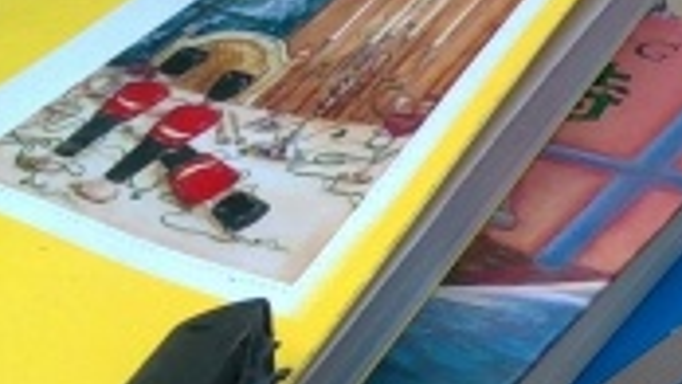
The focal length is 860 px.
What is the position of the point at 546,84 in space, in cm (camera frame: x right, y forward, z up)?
(3.9, 16.0, 2.0)

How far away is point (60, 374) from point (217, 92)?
0.260 feet

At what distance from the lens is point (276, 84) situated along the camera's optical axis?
0.576 feet

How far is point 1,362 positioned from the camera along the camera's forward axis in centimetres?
13.0

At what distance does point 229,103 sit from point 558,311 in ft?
0.25

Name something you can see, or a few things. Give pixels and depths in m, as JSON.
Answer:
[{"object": "red-and-blue covered book", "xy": [636, 119], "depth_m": 0.176}, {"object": "yellow book", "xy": [111, 158], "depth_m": 0.166}, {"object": "blue book", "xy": [636, 342], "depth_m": 0.155}]

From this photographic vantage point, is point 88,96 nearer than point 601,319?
No

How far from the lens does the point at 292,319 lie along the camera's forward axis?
124 millimetres

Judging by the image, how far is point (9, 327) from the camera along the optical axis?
5.34 inches

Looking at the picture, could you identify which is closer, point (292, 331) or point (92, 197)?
point (292, 331)

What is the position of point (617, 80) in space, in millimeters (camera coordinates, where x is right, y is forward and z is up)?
(62, 188, 25)

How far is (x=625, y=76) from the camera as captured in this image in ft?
0.62

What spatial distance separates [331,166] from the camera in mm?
150

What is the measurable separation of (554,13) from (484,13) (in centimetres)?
1.5

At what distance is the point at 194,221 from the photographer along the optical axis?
0.15m

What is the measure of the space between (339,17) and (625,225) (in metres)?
0.08

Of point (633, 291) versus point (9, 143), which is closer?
point (633, 291)

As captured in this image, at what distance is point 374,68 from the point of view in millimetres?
171
